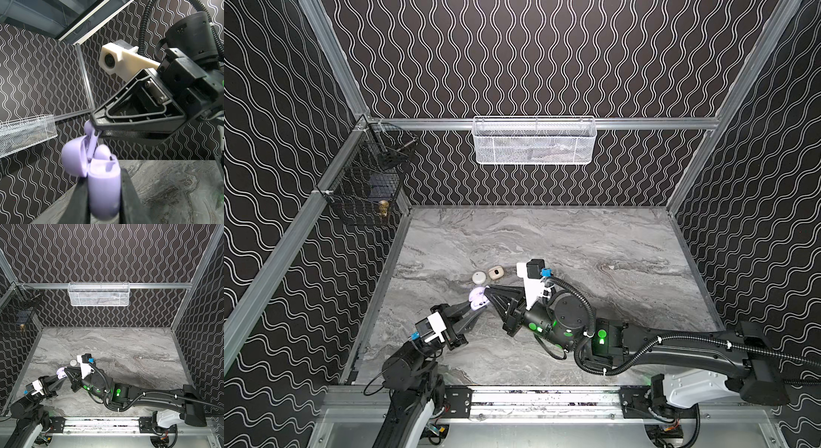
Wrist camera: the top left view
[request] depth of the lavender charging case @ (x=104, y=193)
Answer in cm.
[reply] approximately 6.9 cm
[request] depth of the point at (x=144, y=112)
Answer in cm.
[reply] approximately 13.5 cm
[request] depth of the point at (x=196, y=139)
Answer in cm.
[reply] approximately 72.7 cm
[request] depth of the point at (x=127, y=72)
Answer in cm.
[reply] approximately 17.7 cm
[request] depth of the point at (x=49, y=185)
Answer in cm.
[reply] approximately 68.9 cm
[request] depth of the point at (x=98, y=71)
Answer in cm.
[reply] approximately 99.5 cm
